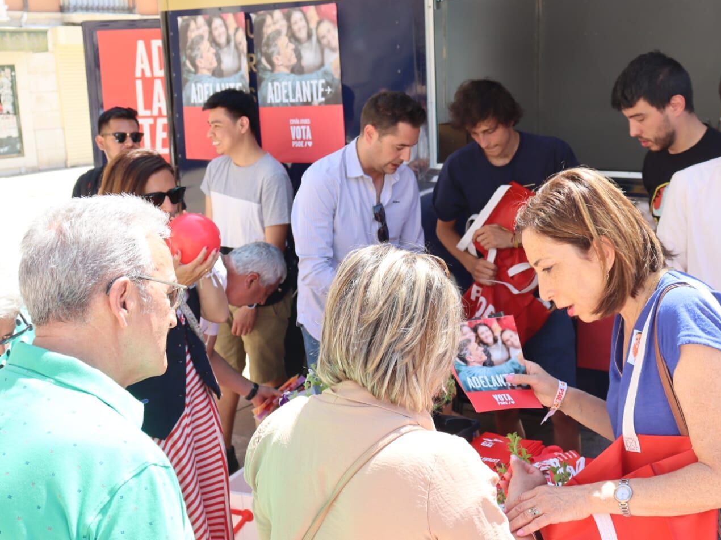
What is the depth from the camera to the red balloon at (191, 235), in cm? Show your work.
Edges: (185, 212), (185, 264)
Real span parallel to the image plane ≈ 19.0 cm
Span in the image = 264 - 212 = 52 px
Focal length ≈ 760 px
Depth = focal length * real span / span in the image = 760 * 19.0 / 52 = 277.7 cm
